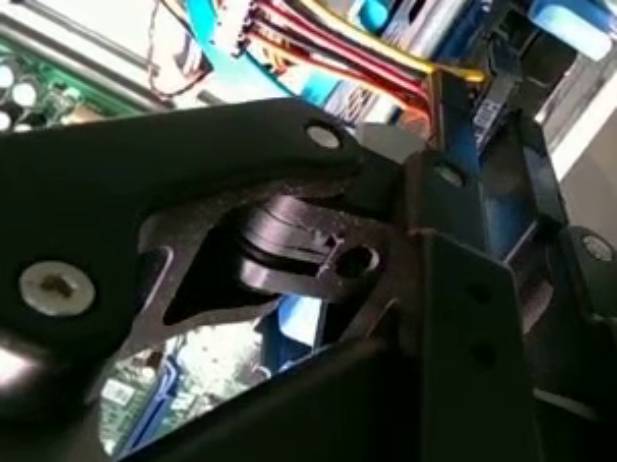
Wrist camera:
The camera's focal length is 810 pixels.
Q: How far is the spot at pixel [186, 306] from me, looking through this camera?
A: ~10.6 cm
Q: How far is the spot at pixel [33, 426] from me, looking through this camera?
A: ~7.4 cm
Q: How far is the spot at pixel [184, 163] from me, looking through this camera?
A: ~9.3 cm
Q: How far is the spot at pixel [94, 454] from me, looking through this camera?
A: ~7.4 cm
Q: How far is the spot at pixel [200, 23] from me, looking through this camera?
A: ~15.8 cm
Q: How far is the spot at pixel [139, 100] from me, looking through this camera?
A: ~32.4 cm
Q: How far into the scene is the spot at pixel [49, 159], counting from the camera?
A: ~8.5 cm
